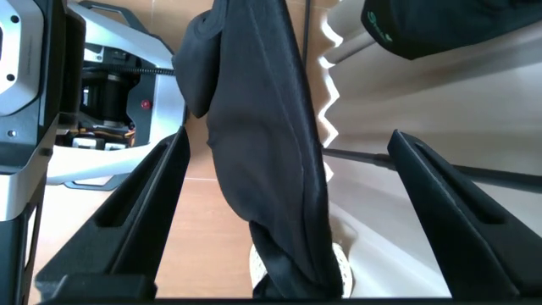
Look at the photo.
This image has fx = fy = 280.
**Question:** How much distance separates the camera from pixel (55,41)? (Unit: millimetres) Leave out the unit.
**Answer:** 333

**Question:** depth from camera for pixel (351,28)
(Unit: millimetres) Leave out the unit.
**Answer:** 1055

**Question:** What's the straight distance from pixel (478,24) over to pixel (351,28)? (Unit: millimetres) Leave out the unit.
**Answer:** 704

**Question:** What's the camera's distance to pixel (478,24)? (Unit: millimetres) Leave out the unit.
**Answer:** 413

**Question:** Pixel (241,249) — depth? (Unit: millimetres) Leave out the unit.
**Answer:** 1247

